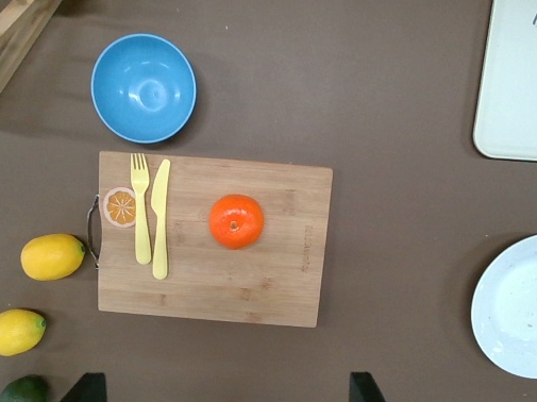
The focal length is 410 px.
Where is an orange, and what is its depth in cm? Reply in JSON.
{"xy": [236, 215], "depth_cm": 53.5}
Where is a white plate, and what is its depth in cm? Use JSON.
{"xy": [532, 303], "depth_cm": 61.6}
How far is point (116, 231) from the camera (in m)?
0.594
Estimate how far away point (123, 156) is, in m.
0.576
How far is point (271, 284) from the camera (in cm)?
60.8
